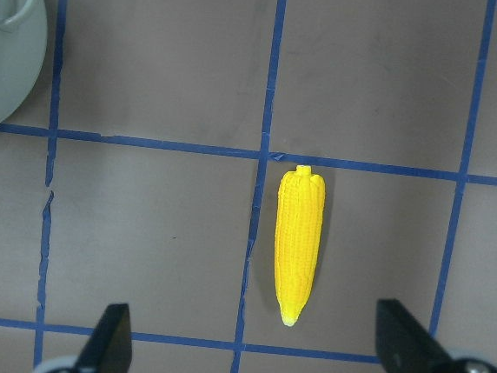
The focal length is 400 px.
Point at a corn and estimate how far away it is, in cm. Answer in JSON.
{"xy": [302, 188], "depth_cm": 42.6}
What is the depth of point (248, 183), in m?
0.470
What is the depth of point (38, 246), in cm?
47.5
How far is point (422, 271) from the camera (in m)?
0.486
